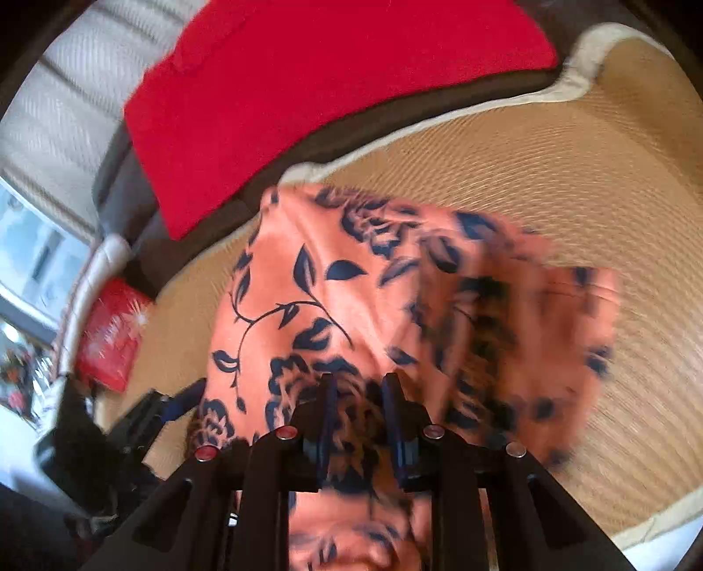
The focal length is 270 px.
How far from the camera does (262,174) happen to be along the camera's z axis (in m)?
0.426

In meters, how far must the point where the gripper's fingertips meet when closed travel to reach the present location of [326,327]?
0.031

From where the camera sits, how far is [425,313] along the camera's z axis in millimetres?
122

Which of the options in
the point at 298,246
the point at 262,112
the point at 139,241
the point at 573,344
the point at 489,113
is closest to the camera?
the point at 573,344

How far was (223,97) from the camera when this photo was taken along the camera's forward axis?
347 mm

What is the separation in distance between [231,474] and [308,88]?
0.477m

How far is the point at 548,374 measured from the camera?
0.095 meters

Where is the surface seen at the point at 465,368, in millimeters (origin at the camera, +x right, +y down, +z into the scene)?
(49, 28, 115)

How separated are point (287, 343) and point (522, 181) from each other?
0.613ft

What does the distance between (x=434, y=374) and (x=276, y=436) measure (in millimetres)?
73

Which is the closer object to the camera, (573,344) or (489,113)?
(573,344)

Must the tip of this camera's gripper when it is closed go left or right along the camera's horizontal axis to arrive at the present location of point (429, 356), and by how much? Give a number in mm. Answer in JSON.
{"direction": "right", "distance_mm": 31}

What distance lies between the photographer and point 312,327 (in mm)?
135

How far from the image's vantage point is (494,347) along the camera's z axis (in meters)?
0.113

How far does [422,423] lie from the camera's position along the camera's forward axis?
0.267ft

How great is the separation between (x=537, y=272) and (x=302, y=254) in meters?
0.125

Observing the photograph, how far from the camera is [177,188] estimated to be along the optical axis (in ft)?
1.542

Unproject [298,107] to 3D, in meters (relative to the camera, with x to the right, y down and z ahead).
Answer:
(-0.095, -0.325, 0.344)

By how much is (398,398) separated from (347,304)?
0.175ft

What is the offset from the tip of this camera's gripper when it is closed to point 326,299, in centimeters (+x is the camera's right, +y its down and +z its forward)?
(-1.6, -4.0, 0.6)

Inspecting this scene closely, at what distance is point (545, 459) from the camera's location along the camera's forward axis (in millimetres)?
80

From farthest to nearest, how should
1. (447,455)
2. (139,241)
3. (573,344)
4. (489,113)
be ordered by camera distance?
1. (139,241)
2. (489,113)
3. (573,344)
4. (447,455)

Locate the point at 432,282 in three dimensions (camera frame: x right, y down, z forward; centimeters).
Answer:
(3.5, -1.2, 12.5)

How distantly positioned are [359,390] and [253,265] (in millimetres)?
97

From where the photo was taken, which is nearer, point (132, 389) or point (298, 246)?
point (298, 246)

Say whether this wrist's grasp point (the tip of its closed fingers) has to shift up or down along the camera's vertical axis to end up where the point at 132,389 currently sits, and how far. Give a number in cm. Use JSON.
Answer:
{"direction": "down", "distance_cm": 13.7}

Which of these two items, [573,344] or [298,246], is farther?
[298,246]
